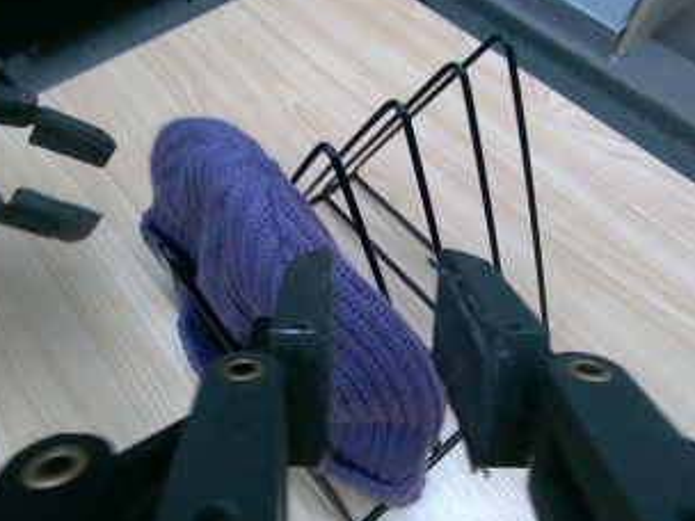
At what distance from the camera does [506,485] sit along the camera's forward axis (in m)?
0.28

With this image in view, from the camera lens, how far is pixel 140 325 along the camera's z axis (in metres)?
0.33

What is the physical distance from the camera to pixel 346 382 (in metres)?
0.17

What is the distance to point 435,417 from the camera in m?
0.18

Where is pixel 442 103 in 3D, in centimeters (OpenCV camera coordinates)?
(8.1, -13.3, 42.3)

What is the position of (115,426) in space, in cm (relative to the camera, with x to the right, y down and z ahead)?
(-13.9, 9.9, 29.5)

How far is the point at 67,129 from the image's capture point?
261 millimetres

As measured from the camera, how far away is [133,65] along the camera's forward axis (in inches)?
17.87

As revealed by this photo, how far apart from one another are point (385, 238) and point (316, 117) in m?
0.13

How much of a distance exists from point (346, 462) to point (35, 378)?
212 mm

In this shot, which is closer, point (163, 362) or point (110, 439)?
point (110, 439)

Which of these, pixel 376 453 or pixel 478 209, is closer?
pixel 376 453

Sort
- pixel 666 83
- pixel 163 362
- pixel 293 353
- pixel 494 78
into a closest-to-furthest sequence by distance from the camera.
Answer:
1. pixel 293 353
2. pixel 163 362
3. pixel 494 78
4. pixel 666 83

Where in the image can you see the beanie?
(236, 225)

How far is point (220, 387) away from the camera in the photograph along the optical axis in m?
0.07

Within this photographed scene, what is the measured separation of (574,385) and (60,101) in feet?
1.61

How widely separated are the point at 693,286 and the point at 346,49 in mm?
341

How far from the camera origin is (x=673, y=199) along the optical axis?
37.3cm
